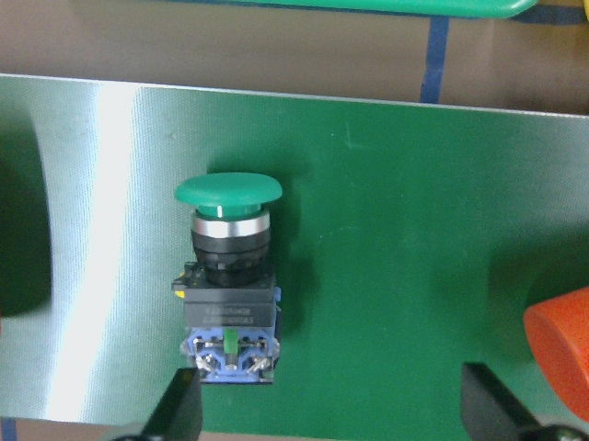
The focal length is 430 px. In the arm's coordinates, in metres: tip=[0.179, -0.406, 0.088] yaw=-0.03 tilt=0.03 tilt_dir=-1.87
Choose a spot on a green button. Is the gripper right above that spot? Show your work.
Green button: at (219, 195)
Spot straight below the gripper: (324, 345)
Gap right in the image ~ -0.037 m
Gap up in the image ~ 0.069 m
Image right, in the arm's axes = (cos(yaw), sin(yaw)) = (cos(-0.03), sin(-0.03)) = (1.000, -0.030)
Image up, in the arm's axes = (-sin(yaw), cos(yaw)) = (0.030, 1.000)
Move = gap right * image right + gap up * image up = -0.037 * (1.000, -0.030) + 0.069 * (0.030, 1.000) = (-0.035, 0.070) m
Goal = tip + move = (0.179, -0.406) + (-0.035, 0.070) = (0.144, -0.336) m
Distance to move = sqrt((-0.035)**2 + 0.070**2) = 0.078 m
Lined up (within 0.02 m)? 0.078 >= 0.02, so no
